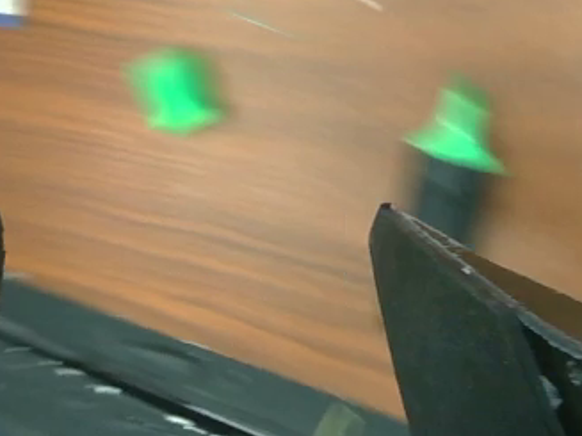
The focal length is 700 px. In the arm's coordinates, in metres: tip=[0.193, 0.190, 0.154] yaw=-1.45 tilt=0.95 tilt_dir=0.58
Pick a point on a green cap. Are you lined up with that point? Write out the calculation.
Green cap: at (169, 77)
Spot straight below the gripper: (376, 171)
Gap right in the picture ~ -0.083 m
Gap up in the picture ~ 0.036 m
Picture right, in the arm's axes = (cos(yaw), sin(yaw)) = (cos(-1.45), sin(-1.45)) = (0.121, -0.993)
Picture up, in the arm's axes = (-sin(yaw), cos(yaw)) = (0.993, 0.121)
Move = gap right * picture right + gap up * picture up = -0.083 * (0.121, -0.993) + 0.036 * (0.993, 0.121) = (0.026, 0.087) m
New position = tip + move = (0.193, 0.190) + (0.026, 0.087) = (0.219, 0.277) m
Distance to move = sqrt(0.026**2 + 0.087**2) = 0.091 m
Lined up (within 0.02 m)? 0.091 >= 0.02, so no
